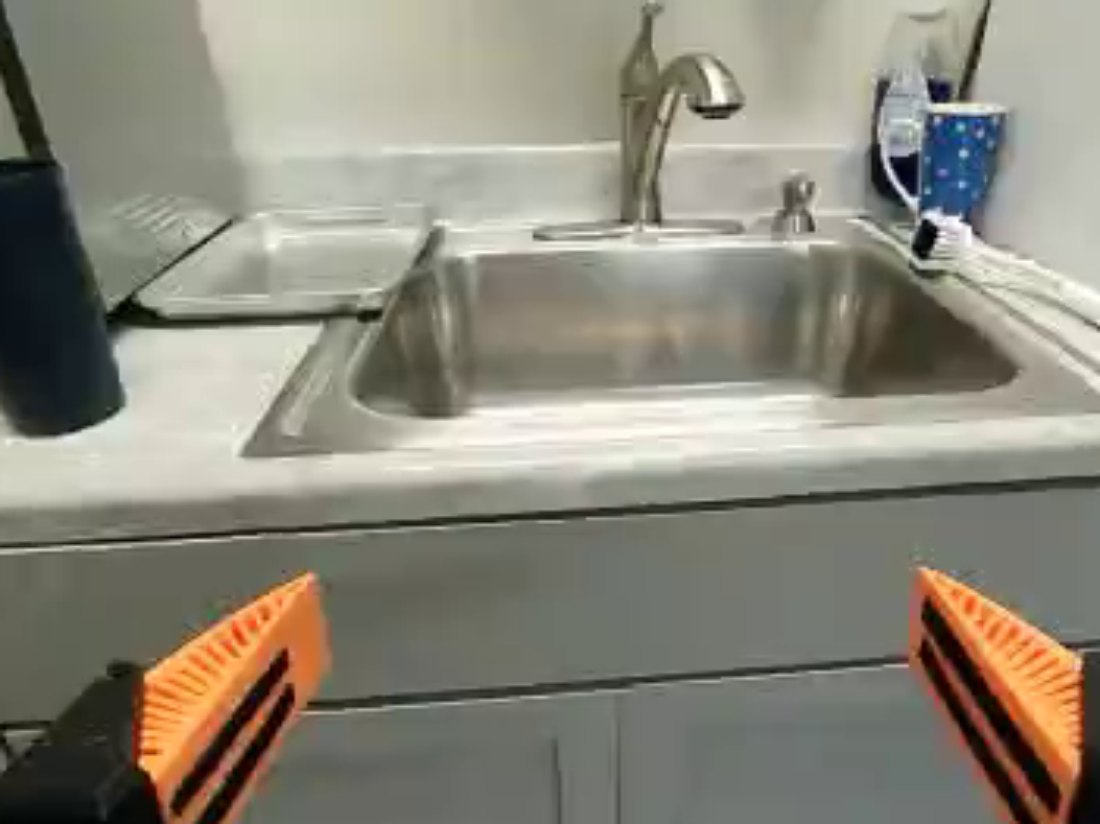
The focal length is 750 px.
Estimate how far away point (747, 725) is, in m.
0.605
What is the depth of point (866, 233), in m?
0.937
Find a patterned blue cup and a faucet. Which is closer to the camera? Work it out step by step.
Patterned blue cup: pixel (963, 130), depth ~ 84.2 cm
Faucet: pixel (691, 79), depth ~ 69.0 cm
Compare the depths: 69.0 < 84.2
Closer: faucet
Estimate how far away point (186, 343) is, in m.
0.642
